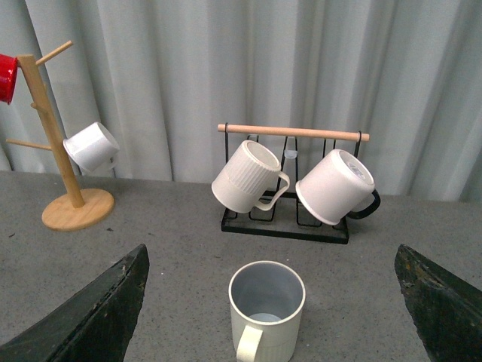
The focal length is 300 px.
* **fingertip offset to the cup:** 25 mm to the right; 273 mm down; 185 mm forward.
